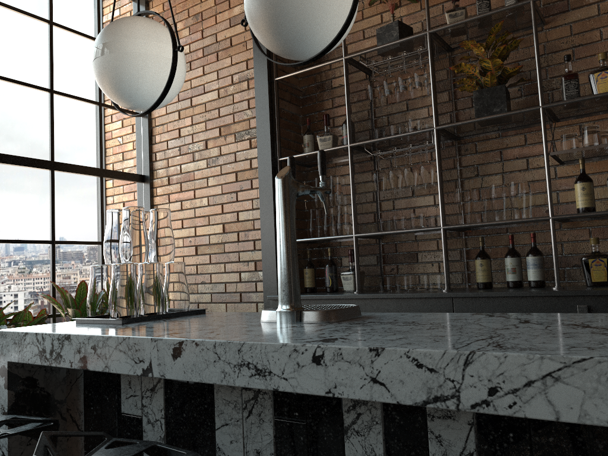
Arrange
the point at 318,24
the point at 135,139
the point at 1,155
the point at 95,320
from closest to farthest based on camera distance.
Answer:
1. the point at 318,24
2. the point at 95,320
3. the point at 1,155
4. the point at 135,139

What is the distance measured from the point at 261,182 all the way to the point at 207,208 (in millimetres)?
546

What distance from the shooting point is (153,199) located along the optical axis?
14.1 feet

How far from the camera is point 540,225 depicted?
3005mm

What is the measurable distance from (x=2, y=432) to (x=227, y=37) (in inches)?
126

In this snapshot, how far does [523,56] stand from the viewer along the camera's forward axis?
309cm

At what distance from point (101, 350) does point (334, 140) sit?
7.90 feet

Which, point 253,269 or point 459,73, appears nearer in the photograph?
point 459,73

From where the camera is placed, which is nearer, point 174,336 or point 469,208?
point 174,336

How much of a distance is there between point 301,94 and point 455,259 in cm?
177

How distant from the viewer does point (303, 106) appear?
4004 mm

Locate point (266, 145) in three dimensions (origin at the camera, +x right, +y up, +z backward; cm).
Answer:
(-26, 57, -364)

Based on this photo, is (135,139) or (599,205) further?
(135,139)

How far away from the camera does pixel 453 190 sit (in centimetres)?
315

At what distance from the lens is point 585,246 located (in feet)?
9.44

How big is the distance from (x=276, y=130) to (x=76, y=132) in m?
1.50

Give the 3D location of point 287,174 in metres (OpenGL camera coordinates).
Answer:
(-0.05, 0.16, -1.57)

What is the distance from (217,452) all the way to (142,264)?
779 millimetres

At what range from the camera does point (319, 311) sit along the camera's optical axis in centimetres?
150

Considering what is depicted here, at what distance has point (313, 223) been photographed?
3.58 metres

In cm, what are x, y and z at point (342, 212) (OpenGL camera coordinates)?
(26, 10, -345)

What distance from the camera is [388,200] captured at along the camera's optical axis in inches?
141

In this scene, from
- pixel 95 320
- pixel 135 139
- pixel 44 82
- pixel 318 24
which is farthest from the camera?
pixel 135 139
